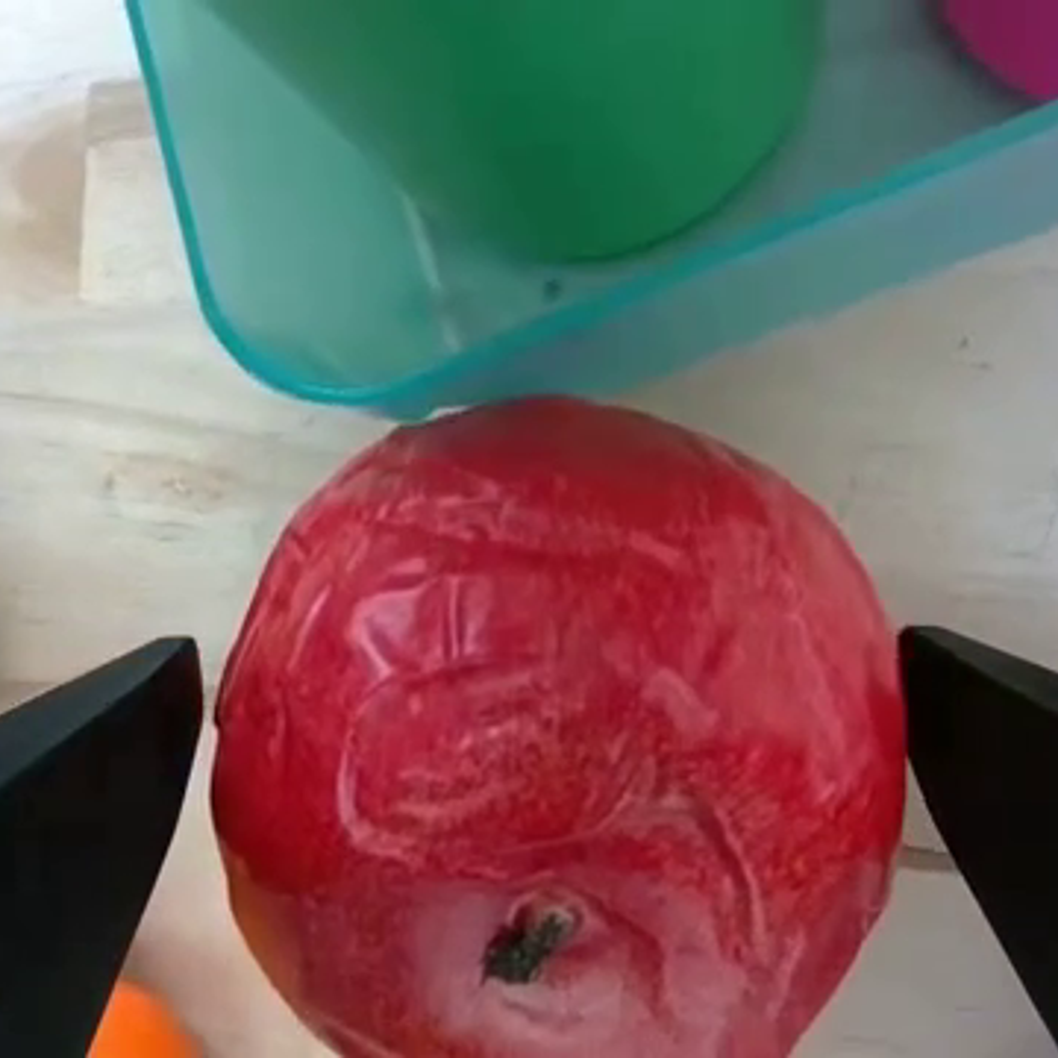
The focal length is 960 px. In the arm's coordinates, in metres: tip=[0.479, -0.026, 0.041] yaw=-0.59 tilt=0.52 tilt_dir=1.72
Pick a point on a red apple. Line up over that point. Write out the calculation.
Red apple: pixel (559, 733)
Going straight down, the gripper lands at: (572, 690)
Offset right in the picture: about 0.008 m
Offset up in the picture: about 0.002 m
Picture right, in the arm's axes = (cos(yaw), sin(yaw)) = (cos(-0.59), sin(-0.59)) = (0.831, -0.556)
Picture up, in the arm's axes = (-sin(yaw), cos(yaw)) = (0.556, 0.831)
Move = offset right * picture right + offset up * picture up = 0.008 * (0.831, -0.556) + 0.002 * (0.556, 0.831) = (0.008, -0.003) m
New position = tip + move = (0.479, -0.026) + (0.008, -0.003) = (0.487, -0.029) m
Length of the move = sqrt(0.008^2 + (-0.003)^2) = 0.009 m
Lined up before moving (within 0.02 m)? 0.009 < 0.02, so yes
